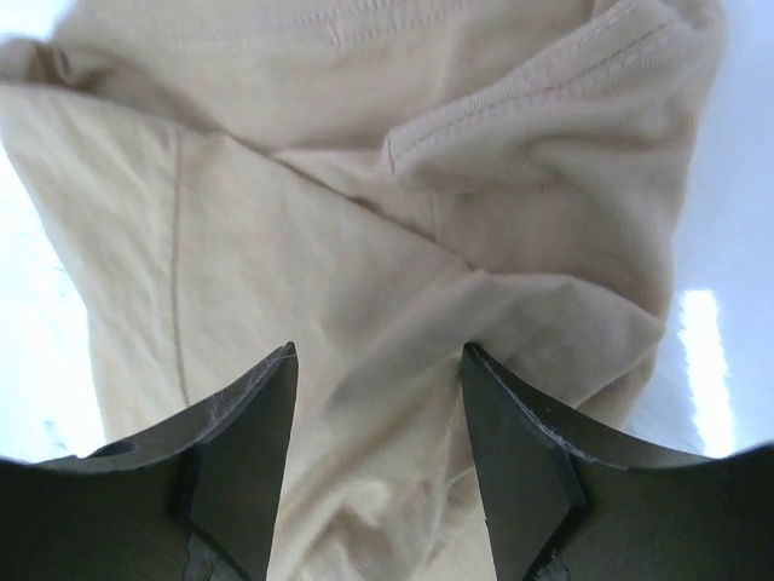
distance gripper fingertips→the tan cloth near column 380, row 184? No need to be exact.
about 2in
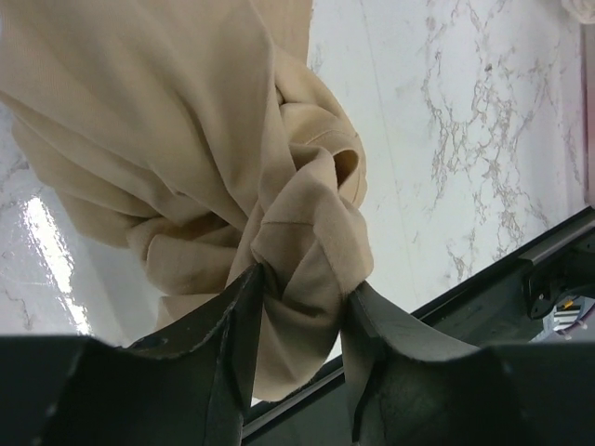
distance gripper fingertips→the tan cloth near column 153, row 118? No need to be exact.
about 4in
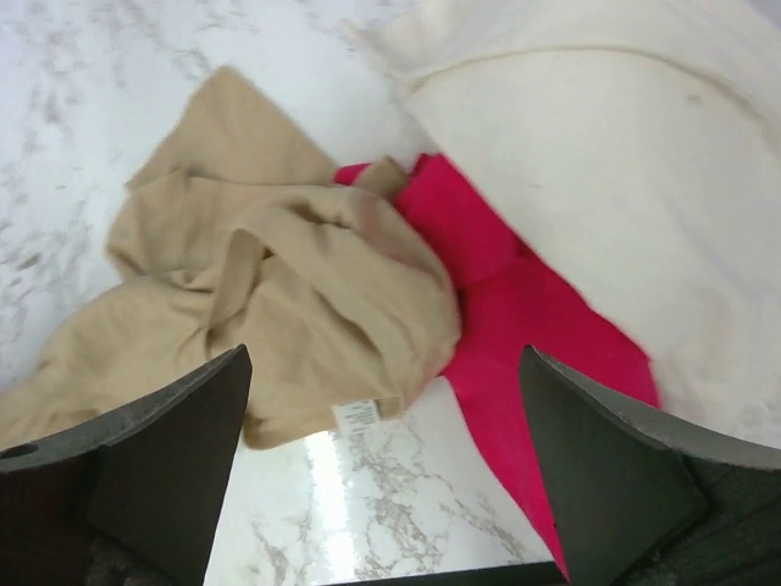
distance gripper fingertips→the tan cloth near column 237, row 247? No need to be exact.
about 7in
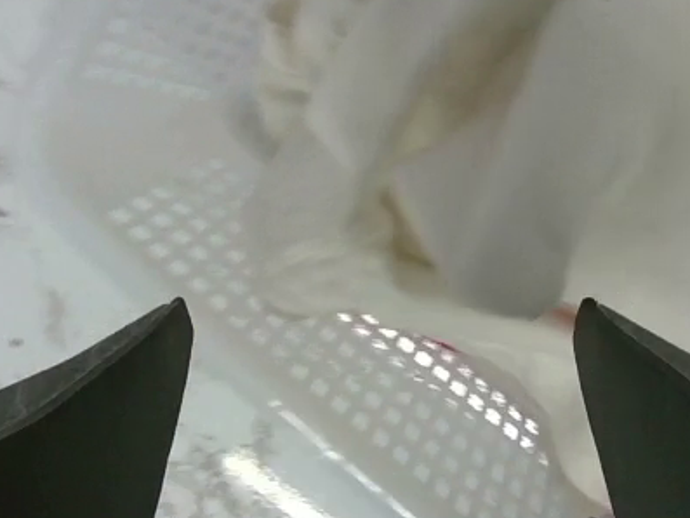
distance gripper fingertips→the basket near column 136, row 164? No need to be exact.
about 10in
